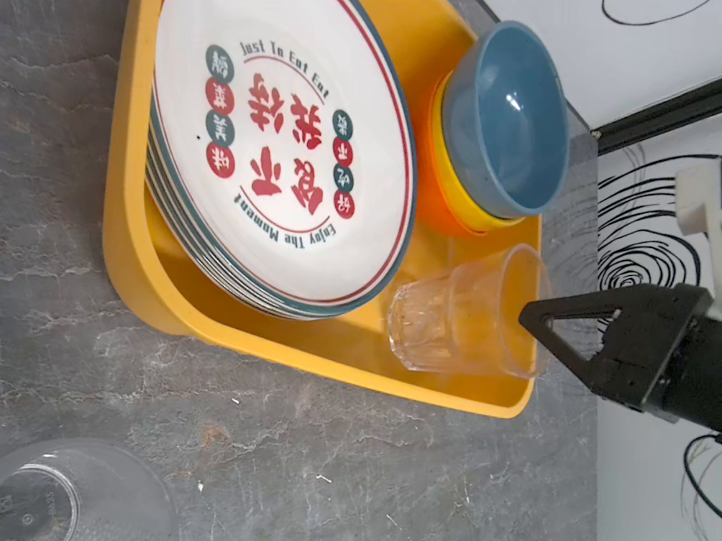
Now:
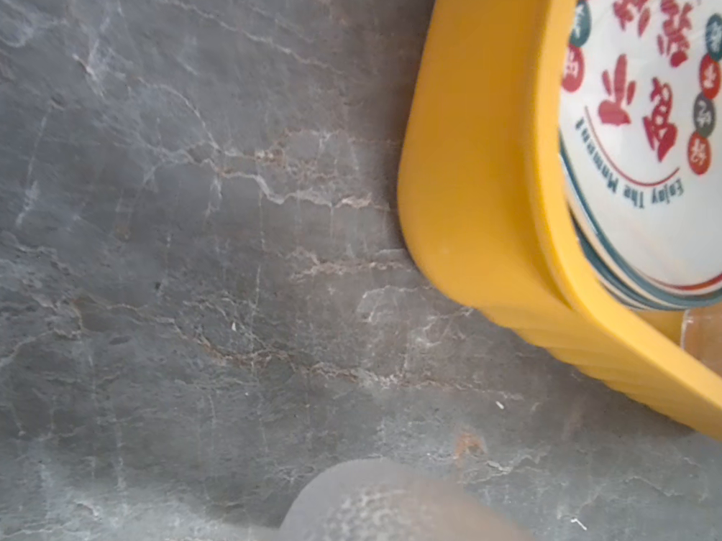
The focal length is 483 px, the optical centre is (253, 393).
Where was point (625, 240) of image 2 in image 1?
[284, 274]
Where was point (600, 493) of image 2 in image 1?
[338, 452]
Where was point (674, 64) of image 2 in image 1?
[310, 147]
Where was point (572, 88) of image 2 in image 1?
[226, 175]
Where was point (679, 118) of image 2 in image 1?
[323, 183]
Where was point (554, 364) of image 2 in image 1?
[278, 363]
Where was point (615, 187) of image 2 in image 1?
[277, 237]
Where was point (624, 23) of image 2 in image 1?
[262, 125]
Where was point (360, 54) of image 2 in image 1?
[64, 165]
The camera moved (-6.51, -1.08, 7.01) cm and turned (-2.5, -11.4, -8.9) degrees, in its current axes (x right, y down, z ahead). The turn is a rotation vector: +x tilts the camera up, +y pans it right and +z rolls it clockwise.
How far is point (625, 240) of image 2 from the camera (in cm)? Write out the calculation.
Same point in image 1: (284, 274)
Lens distortion: small, but non-square pixels can throw off triangulation
Estimated depth ≈ 19.3 cm
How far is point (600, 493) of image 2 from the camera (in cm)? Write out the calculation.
Same point in image 1: (338, 452)
Lens distortion: small
Corrected for the turn = (338, 452) rotated by (2.5, 11.4, 8.9) degrees = (432, 454)
Disparity in x = 432 - 600 = -168 px
Pixels from centre = 432 - 253 = 179 px
Depth = (focal length × move right - pixels from centre × move ahead) / disparity = (483 × (-6.51) - 179 × 7.01) / (-168) = (-3144.33 - 1254.79) / (-168) = -4399.12 / (-168) = 26.2 cm
